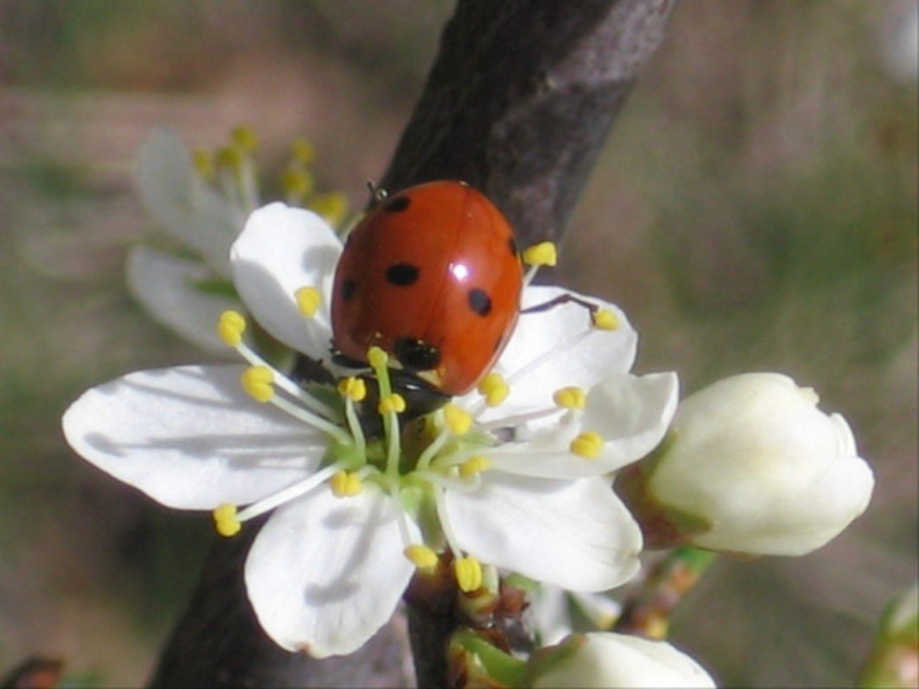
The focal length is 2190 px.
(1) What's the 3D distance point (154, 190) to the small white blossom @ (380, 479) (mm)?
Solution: Around 20 millimeters
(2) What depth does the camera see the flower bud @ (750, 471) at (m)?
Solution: Around 0.062 meters
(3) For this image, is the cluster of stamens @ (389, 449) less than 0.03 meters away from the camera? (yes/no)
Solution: No
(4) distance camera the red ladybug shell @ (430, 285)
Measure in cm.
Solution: Around 6.4 centimeters
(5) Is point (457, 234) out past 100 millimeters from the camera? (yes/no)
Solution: No
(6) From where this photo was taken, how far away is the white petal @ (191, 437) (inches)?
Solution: Around 2.5 inches
